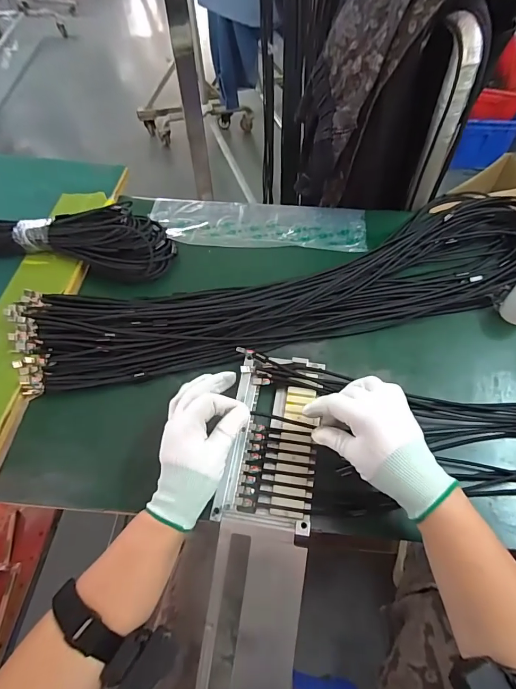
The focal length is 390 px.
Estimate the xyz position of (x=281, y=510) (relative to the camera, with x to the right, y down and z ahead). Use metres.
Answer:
(0.025, 0.170, 0.386)

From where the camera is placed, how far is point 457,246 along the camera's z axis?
585mm

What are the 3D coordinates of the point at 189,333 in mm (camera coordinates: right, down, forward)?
(-85, -12, 507)

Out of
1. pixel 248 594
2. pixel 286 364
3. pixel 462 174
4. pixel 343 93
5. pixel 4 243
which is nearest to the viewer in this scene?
pixel 248 594

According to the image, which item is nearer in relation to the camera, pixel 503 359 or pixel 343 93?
pixel 503 359

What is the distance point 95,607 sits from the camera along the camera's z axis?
30.8 cm

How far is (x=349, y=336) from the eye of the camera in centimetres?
50.7

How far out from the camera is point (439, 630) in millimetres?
344

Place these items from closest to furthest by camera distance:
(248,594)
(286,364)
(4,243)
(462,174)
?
(248,594)
(286,364)
(4,243)
(462,174)

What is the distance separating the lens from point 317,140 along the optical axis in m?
0.58

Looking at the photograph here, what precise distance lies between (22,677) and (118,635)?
68 millimetres

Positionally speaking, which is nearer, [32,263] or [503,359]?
[503,359]

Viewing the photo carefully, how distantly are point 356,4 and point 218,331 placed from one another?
44.0cm

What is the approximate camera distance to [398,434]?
350mm

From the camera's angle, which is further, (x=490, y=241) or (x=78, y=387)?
(x=490, y=241)

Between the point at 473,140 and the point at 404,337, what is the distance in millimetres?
1702

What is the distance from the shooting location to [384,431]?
0.35m

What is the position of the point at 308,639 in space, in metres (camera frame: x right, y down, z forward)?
(0.123, 0.709, 0.881)

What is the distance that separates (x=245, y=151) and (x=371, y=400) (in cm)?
214.5

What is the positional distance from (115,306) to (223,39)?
3.413ft

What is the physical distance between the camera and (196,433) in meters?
0.38

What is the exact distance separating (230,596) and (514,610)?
241 mm

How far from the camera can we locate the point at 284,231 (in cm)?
62.1
